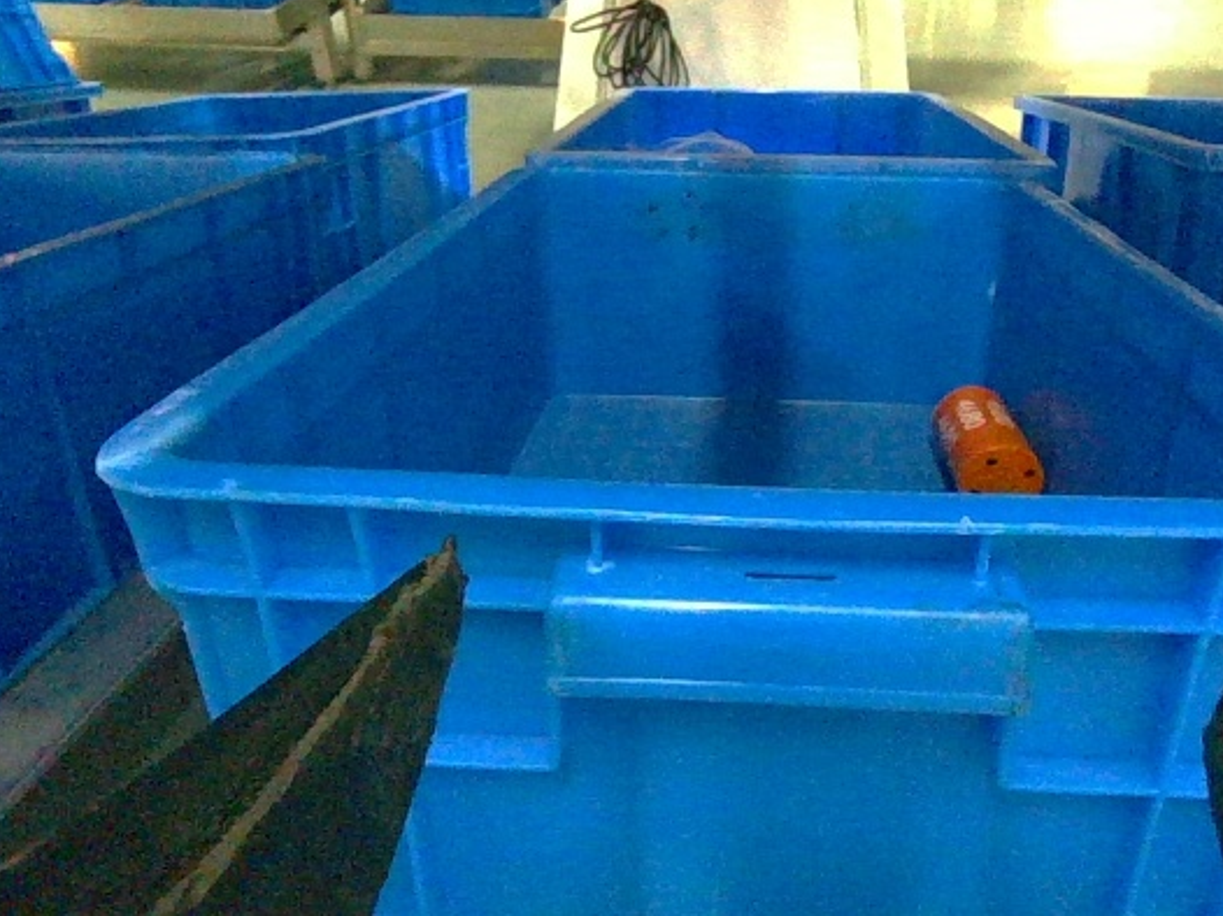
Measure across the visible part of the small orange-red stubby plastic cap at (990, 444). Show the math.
Actual size ≈ 4.2 cm
Edges: (950, 465), (1019, 430)
Size in pixels = √((1019 - 950)² + (465 - 430)²) = 77 px
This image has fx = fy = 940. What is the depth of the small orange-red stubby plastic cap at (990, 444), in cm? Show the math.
Distance = focal length × actual size / size in pixels = 940 × 4.2 / 77 = 51.3 cm
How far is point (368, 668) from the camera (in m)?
0.08
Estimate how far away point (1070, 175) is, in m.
0.88
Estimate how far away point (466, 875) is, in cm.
25.2
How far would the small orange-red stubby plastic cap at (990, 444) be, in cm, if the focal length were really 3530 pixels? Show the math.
Distance = focal length × actual size / size in pixels = 3530 × 4.2 / 77 = 192.5 cm
